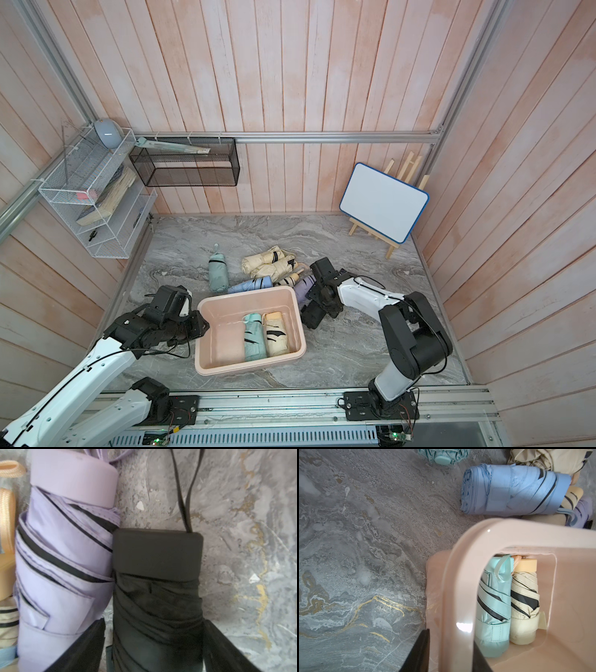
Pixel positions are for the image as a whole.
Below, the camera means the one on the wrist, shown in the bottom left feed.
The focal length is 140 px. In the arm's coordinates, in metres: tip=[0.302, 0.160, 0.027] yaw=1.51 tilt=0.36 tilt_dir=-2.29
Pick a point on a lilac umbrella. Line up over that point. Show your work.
Lilac umbrella: at (61, 547)
Going straight down, the gripper lands at: (154, 627)
Error right in the image ≈ -0.054 m
Error up in the image ≈ 0.053 m
Image right, in the arm's axes = (cos(yaw), sin(yaw)) = (cos(1.51), sin(1.51)) = (0.061, 0.998)
Image up, in the arm's axes = (-sin(yaw), cos(yaw)) = (-0.998, 0.061)
Move = error right · image right + error up · image up = -0.054 · (0.061, 0.998) + 0.053 · (-0.998, 0.061) = (-0.056, -0.051) m
Target = tip + move = (0.302, 0.160) + (-0.056, -0.051) = (0.246, 0.109) m
Distance to move = √((-0.056)² + (-0.051)²) = 0.076 m
Lined up already (within 0.02 m)? 0.076 ≥ 0.02, so no
